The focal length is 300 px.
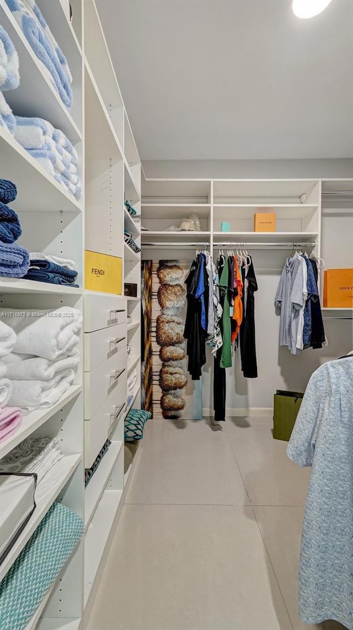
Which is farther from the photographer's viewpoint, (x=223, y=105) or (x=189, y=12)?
(x=223, y=105)

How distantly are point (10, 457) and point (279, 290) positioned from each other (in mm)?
2678

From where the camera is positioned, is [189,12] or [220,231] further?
[220,231]

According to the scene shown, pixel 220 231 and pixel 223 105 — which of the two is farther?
pixel 220 231

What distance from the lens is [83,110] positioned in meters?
1.04

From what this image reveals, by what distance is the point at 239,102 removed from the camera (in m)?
2.15

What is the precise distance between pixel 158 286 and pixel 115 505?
6.62ft

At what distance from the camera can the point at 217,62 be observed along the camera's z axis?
5.89 ft

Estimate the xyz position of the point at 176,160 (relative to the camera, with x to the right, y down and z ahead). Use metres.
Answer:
(0.00, -1.57, 3.05)

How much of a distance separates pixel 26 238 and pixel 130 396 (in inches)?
59.3

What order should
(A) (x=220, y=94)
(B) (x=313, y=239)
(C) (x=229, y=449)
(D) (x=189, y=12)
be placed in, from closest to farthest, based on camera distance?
(D) (x=189, y=12)
(A) (x=220, y=94)
(C) (x=229, y=449)
(B) (x=313, y=239)

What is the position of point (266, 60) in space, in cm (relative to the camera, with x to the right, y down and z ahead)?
(54, -151, 178)

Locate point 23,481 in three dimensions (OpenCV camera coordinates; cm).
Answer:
(-38, 41, 74)

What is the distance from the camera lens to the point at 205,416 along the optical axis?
3205mm

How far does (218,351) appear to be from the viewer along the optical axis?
8.94 ft

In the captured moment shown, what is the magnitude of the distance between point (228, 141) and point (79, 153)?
2039mm

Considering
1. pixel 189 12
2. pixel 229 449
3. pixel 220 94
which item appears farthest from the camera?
pixel 229 449

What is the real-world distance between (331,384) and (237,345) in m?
1.95

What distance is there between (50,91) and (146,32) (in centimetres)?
120

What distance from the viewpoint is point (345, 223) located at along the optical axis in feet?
10.2

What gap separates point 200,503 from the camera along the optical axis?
5.96 feet

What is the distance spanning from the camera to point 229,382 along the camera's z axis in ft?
10.5

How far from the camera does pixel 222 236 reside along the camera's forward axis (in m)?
3.06
